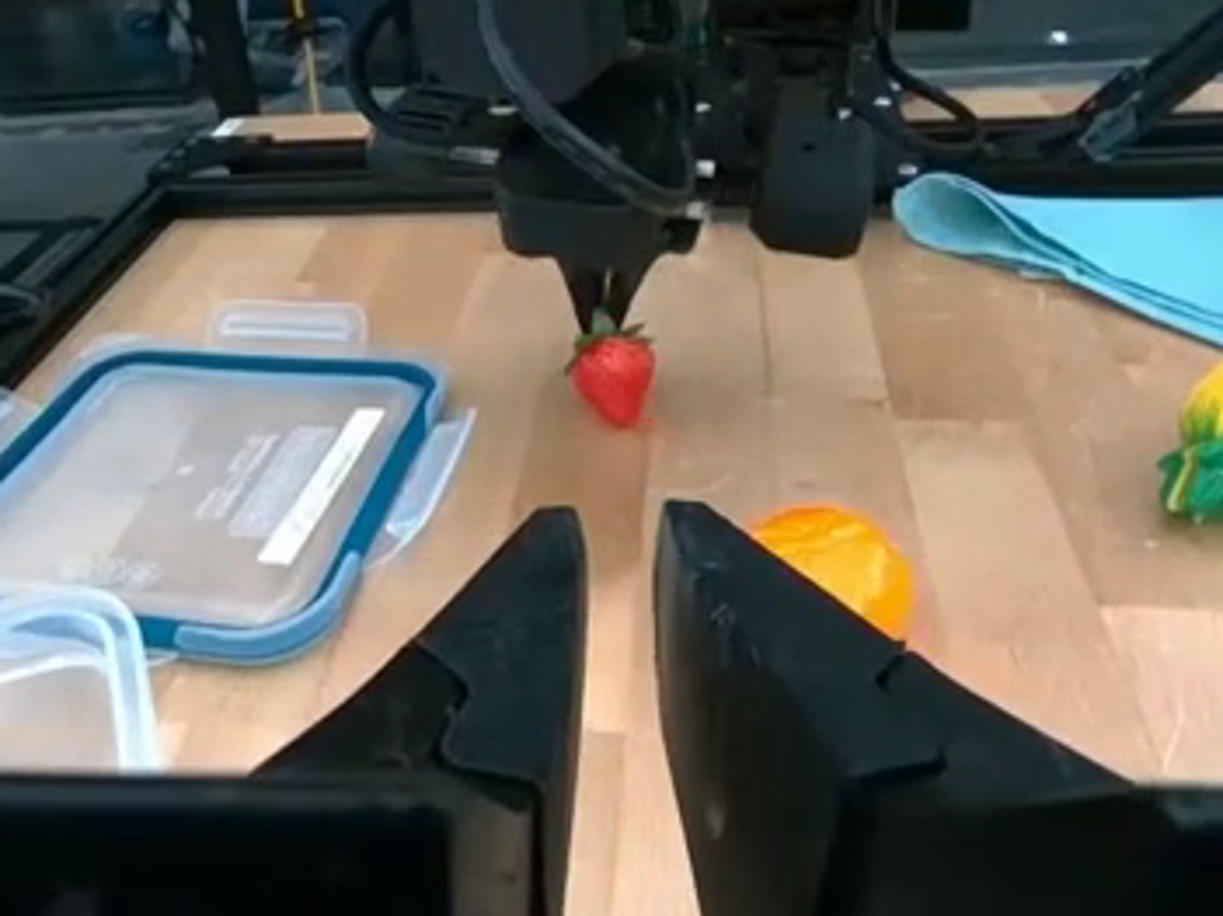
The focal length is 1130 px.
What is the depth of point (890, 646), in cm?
7.5
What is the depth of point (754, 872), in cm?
7.4
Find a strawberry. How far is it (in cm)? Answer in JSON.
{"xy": [614, 360], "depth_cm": 44.4}
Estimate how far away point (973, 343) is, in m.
0.47
